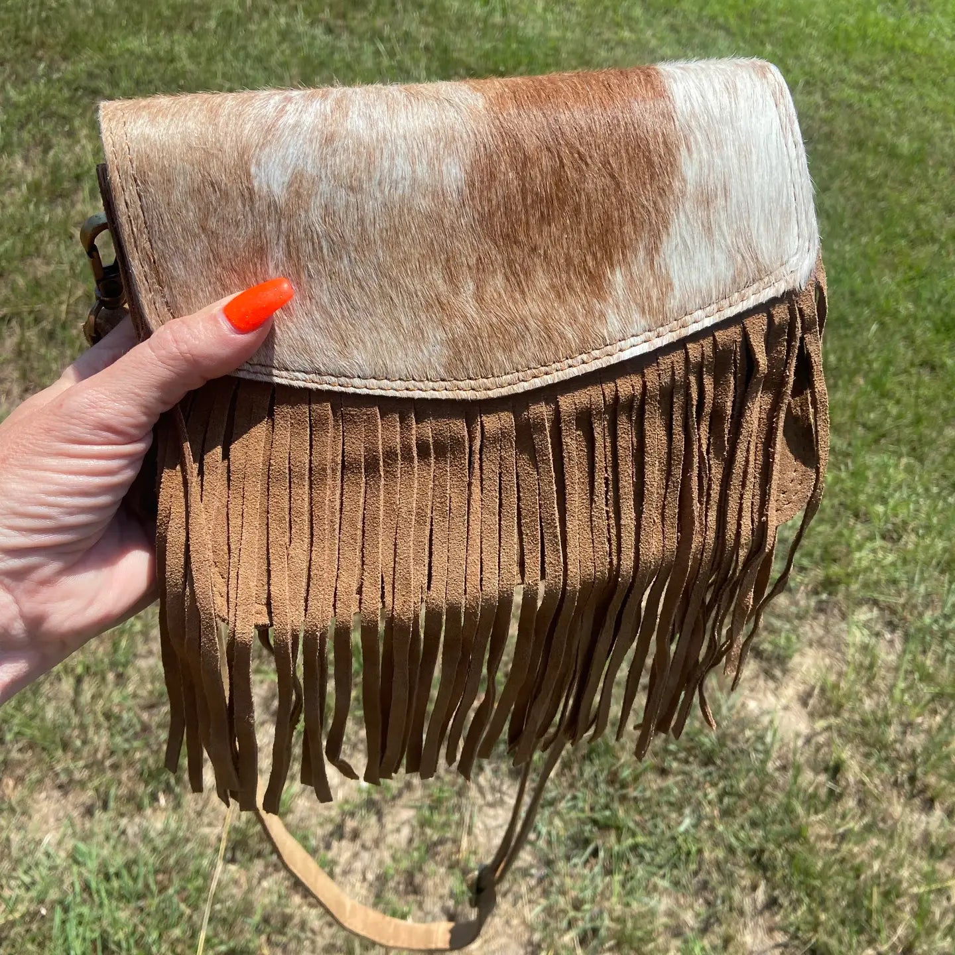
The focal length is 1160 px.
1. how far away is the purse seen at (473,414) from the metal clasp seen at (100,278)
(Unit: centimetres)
About 12.5 centimetres
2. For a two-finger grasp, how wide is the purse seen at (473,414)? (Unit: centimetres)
About 23.4 centimetres
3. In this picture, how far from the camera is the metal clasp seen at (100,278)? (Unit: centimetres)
About 36.5 centimetres
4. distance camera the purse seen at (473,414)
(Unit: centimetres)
About 36.0 centimetres
